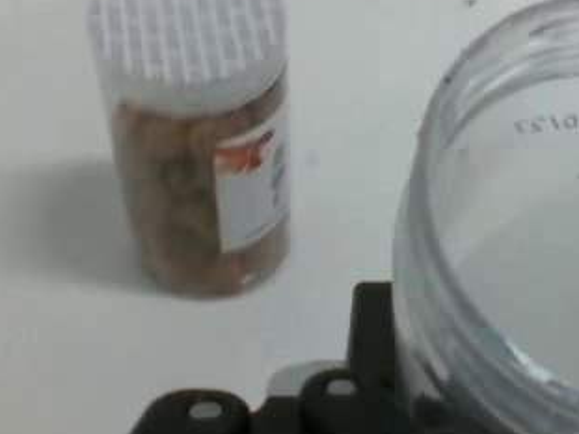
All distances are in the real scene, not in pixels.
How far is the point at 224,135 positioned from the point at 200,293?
0.291ft

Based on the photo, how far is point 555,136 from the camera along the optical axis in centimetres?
18.1

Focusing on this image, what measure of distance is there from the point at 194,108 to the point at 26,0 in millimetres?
225

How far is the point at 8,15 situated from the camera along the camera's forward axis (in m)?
0.547

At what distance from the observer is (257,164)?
0.389 metres

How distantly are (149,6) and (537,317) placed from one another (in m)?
0.224

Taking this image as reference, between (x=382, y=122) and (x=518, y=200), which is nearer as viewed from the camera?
(x=518, y=200)

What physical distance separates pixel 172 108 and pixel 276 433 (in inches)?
8.97

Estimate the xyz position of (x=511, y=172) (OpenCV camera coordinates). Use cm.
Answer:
(3.6, -0.7, 18.2)

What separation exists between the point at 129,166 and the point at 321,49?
6.26 inches

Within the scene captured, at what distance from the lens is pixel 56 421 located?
409mm

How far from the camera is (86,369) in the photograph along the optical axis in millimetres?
422

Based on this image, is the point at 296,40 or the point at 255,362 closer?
the point at 255,362

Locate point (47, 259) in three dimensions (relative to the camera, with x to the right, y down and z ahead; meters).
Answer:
(-0.095, 0.017, 0.454)

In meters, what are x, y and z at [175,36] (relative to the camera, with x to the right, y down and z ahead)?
(-0.036, -0.058, 0.363)

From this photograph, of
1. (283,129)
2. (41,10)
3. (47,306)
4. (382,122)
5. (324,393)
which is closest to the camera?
(324,393)

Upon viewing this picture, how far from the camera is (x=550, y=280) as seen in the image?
18.4cm

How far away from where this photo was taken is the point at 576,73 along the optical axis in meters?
0.177

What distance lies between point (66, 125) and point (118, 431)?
0.504ft

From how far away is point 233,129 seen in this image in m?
0.371

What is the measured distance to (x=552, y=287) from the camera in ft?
0.604

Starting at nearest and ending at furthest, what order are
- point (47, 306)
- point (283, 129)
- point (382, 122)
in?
point (283, 129) → point (47, 306) → point (382, 122)

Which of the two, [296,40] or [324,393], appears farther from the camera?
[296,40]
